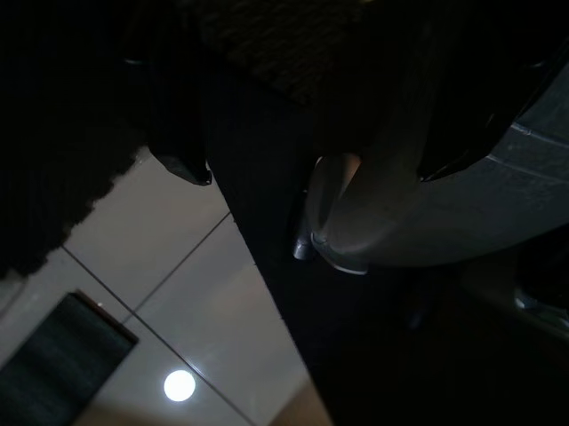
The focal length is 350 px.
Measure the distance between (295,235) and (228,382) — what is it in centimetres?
26.3

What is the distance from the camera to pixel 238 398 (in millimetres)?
574

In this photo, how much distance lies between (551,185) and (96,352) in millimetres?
607

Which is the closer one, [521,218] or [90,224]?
[521,218]

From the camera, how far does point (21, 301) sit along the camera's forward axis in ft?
1.721

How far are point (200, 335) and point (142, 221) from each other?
206 mm

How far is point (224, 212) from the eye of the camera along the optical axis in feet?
1.924

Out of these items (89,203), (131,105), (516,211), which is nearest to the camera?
(131,105)

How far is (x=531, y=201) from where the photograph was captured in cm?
13.1

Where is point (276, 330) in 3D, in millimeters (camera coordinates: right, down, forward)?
(-15, 182, 586)

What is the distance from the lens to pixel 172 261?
22.34 inches

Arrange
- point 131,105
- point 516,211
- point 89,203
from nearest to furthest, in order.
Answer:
point 131,105, point 516,211, point 89,203

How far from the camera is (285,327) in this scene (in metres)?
0.589

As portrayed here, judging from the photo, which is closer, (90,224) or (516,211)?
(516,211)

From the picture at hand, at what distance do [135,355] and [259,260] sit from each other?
244 mm

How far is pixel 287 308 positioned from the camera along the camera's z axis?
0.592 m

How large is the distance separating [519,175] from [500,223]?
0.131 ft

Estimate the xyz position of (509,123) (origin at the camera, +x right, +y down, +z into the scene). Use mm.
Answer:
(48, -21, 75)

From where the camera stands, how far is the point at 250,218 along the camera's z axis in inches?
23.35

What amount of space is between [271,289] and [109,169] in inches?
12.53

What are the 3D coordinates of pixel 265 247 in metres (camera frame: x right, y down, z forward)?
(-0.034, 0.044, 0.594)

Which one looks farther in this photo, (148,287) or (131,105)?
(148,287)

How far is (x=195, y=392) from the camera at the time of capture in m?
0.566
